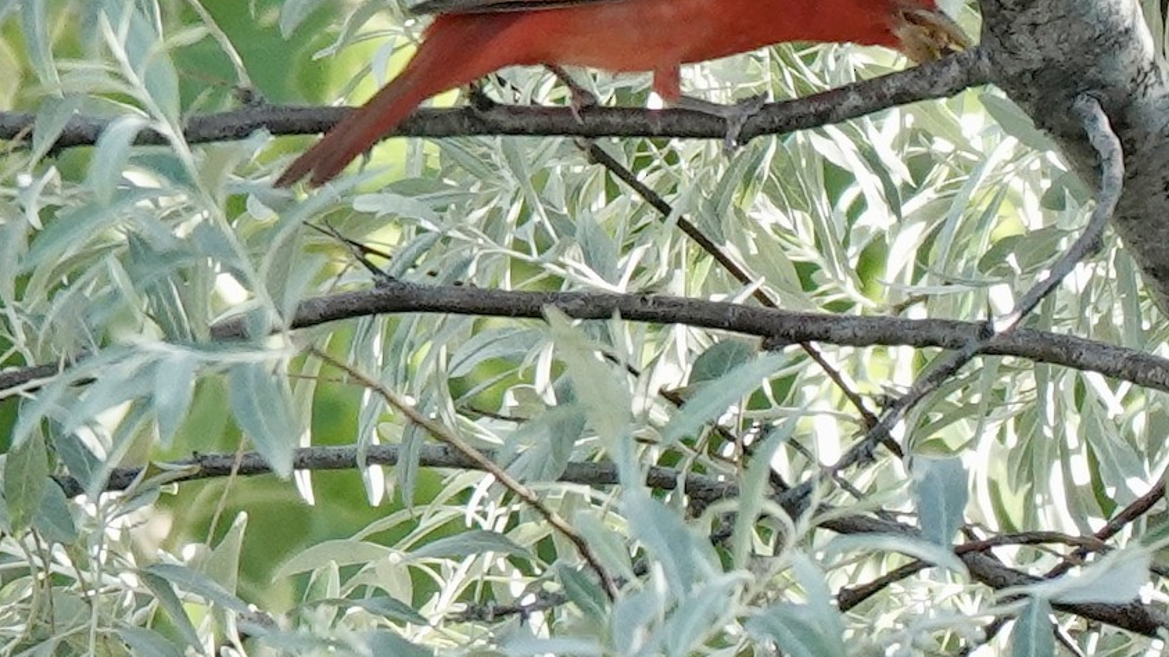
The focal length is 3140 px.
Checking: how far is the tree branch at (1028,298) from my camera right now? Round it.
77 cm.
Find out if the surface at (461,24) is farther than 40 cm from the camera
Yes.
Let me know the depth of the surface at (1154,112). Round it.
86 cm.
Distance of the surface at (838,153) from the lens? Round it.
112 cm.
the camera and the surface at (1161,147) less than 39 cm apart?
No.
